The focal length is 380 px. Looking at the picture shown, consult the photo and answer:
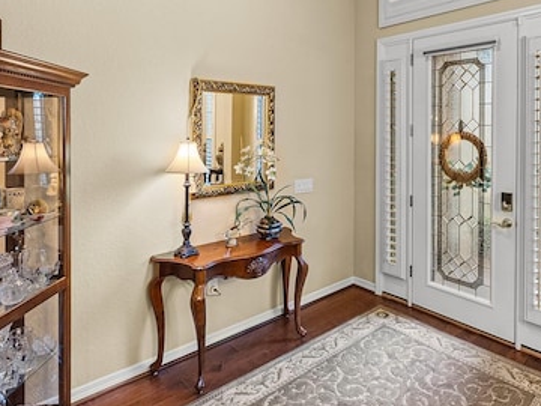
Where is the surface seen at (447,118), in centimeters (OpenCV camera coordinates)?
(147, -70, 291)

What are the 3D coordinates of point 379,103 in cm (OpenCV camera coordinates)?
(105, -95, 342)

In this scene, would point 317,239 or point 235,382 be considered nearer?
point 235,382

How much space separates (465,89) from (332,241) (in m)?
1.85

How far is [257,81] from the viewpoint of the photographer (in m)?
3.01

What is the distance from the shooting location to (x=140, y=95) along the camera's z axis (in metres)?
2.52

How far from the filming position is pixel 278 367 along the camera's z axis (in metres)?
2.74

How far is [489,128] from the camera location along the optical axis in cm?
262

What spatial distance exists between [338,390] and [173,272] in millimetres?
1245

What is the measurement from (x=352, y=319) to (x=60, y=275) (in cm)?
212

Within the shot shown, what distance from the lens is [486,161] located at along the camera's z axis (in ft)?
8.78

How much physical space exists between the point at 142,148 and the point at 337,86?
188cm

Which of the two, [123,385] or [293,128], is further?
[293,128]

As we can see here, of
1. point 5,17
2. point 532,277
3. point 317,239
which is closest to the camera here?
point 5,17

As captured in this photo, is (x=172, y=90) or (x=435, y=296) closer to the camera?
(x=172, y=90)

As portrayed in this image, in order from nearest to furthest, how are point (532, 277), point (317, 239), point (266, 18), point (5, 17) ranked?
point (5, 17) < point (532, 277) < point (266, 18) < point (317, 239)

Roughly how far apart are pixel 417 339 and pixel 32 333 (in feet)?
7.79

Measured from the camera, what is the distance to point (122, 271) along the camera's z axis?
2647 mm

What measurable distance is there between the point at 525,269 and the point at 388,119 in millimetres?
1674

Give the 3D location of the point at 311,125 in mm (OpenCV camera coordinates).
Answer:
(395, -716, 3401)

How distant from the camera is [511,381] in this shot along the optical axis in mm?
2350

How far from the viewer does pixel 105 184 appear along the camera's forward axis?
2504 mm

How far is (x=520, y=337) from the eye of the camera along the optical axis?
265 cm
